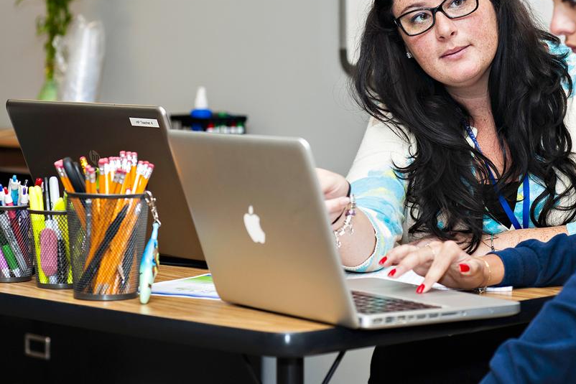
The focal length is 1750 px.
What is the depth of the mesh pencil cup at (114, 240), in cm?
178.3
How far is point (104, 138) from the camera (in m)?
1.961
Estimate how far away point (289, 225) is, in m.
1.677
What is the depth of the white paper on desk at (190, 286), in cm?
185.1
